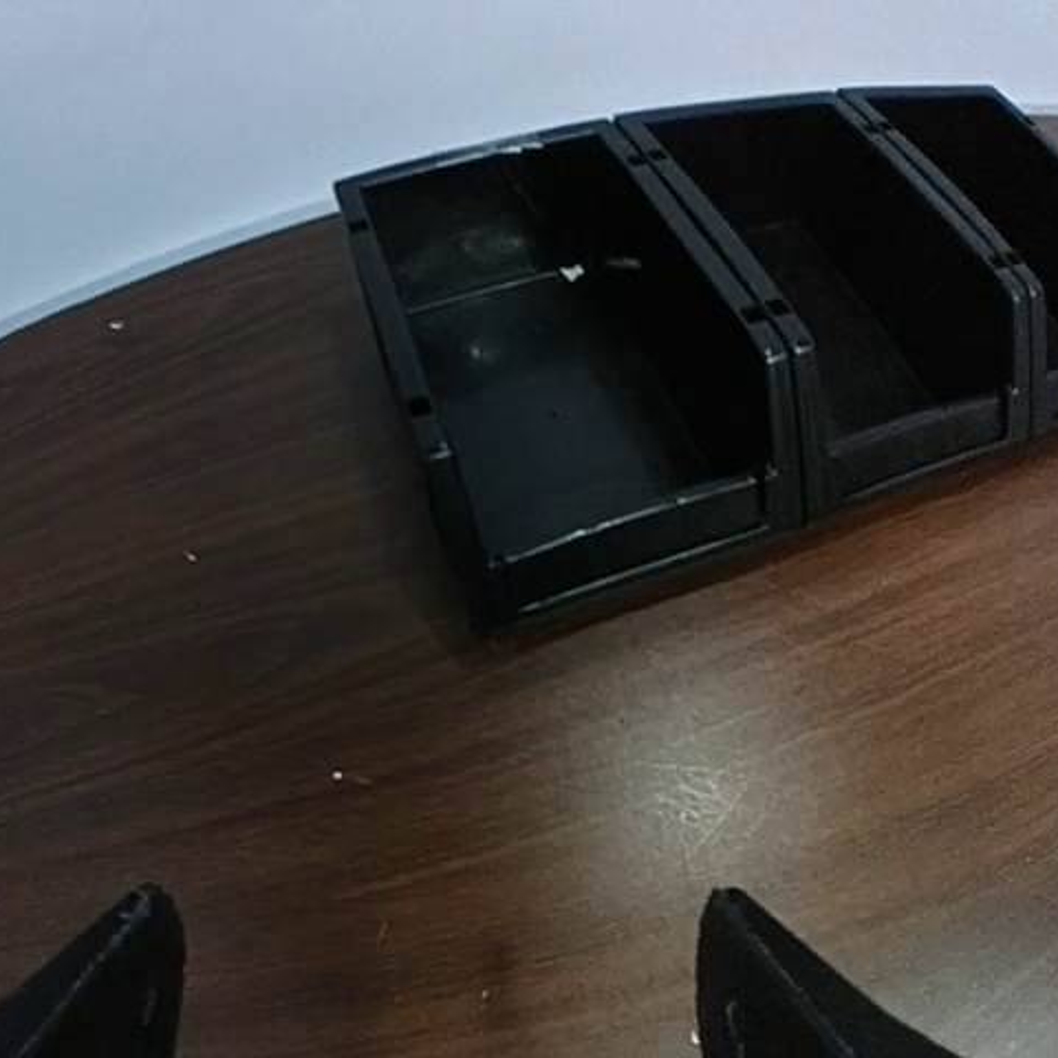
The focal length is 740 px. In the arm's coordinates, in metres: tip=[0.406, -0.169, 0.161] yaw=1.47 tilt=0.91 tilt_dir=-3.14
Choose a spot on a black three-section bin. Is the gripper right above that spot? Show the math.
Black three-section bin: at (684, 331)
Spot straight below the gripper: (496, 919)
Error right in the picture ≈ 0.079 m
Error up in the picture ≈ 0.198 m
Picture right, in the arm's axes = (cos(yaw), sin(yaw)) = (cos(1.47), sin(1.47)) = (0.101, 0.995)
Picture up, in the arm's axes = (-sin(yaw), cos(yaw)) = (-0.995, 0.101)
Move = error right · picture right + error up · picture up = 0.079 · (0.101, 0.995) + 0.198 · (-0.995, 0.101) = (-0.189, 0.099) m
Target = tip + move = (0.406, -0.169) + (-0.189, 0.099) = (0.217, -0.070) m
Length of the move = √((-0.189)² + 0.099²) = 0.213 m
Lined up (within 0.02 m)? 0.213 ≥ 0.02, so no
